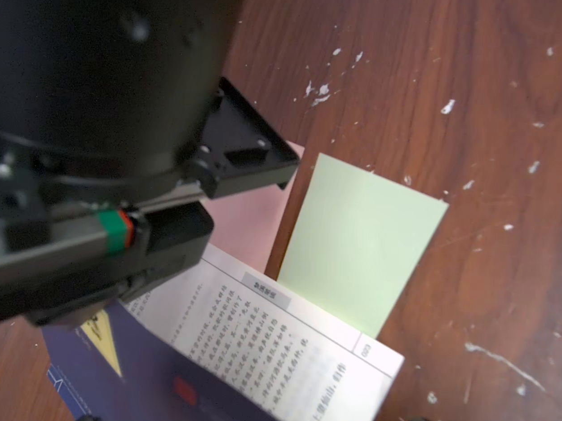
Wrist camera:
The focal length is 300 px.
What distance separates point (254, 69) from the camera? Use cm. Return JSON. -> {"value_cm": 21.0}
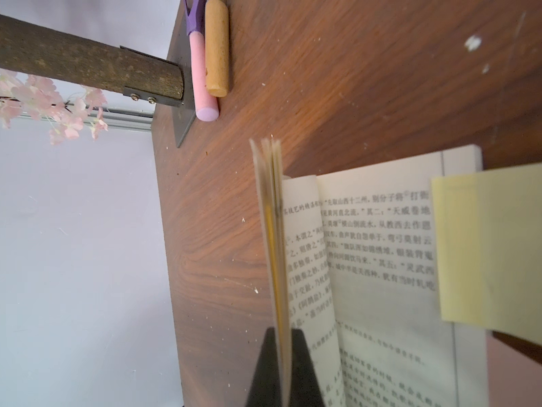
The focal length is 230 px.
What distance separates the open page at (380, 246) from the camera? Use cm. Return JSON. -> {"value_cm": 11.7}
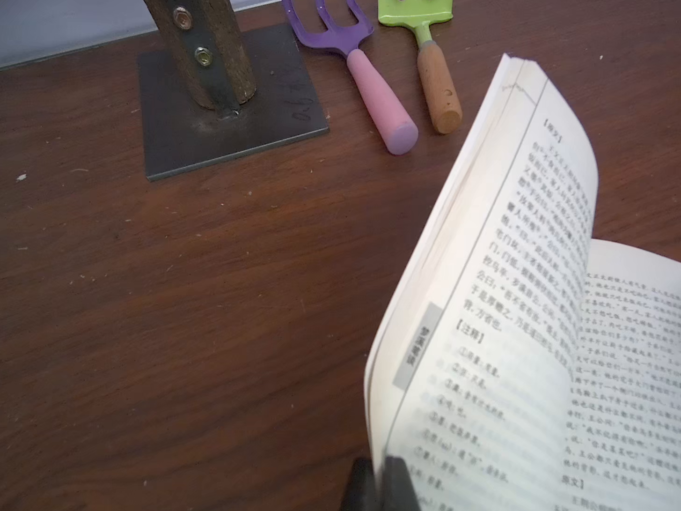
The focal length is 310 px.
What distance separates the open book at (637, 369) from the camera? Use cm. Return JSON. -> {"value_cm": 15.4}
